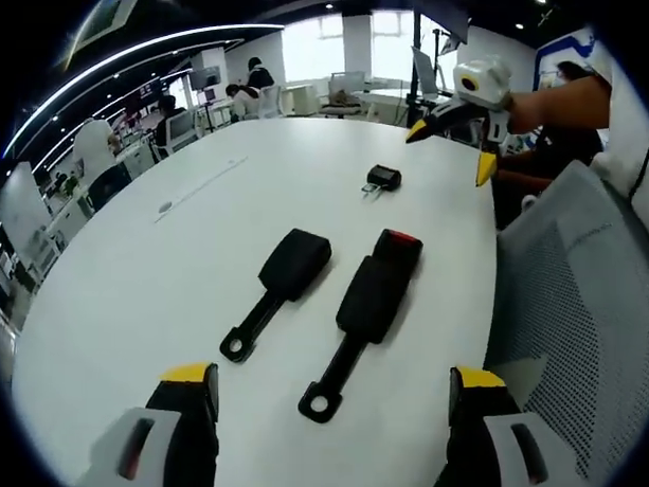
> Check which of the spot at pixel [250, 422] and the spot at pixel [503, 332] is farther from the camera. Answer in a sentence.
Between the spot at pixel [250, 422] and the spot at pixel [503, 332], the object deeper in the scene is the spot at pixel [503, 332].
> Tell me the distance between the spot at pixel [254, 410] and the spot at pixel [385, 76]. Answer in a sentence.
The spot at pixel [254, 410] and the spot at pixel [385, 76] sit about 183.9 inches from each other.
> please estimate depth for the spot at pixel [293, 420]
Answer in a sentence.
From the viewpoint of this photo, the spot at pixel [293, 420] is 5.2 inches away.
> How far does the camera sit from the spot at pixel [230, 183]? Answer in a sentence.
Along the camera's viewing axis, the spot at pixel [230, 183] is 16.2 inches out.
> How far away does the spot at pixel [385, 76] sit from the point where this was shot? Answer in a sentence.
In this image, the depth of the spot at pixel [385, 76] is roughly 127.6 inches.
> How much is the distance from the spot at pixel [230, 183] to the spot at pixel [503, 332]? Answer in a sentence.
Measured point to point, the spot at pixel [230, 183] and the spot at pixel [503, 332] are 19.8 inches apart.
